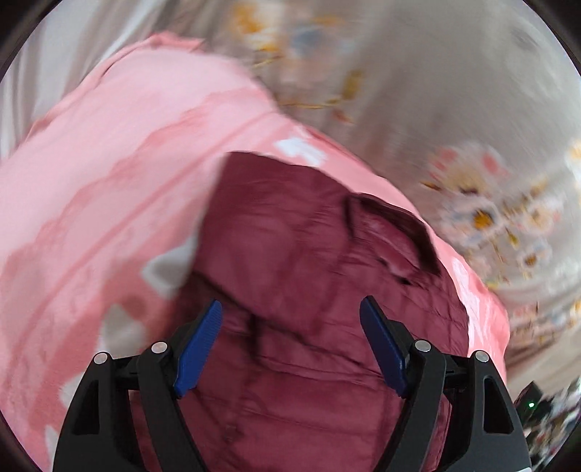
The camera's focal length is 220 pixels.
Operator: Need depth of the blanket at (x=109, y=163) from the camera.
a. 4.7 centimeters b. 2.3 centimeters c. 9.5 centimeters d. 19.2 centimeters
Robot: d.
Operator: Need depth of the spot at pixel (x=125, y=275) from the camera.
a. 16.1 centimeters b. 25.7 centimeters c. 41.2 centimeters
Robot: a.
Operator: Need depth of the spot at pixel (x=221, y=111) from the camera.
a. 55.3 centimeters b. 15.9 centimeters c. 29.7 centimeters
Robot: c.
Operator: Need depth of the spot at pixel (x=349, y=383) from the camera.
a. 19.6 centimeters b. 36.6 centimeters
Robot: a.
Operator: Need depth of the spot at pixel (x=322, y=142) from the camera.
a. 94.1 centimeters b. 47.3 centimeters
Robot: b.
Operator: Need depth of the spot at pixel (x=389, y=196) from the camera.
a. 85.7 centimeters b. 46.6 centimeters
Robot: b.
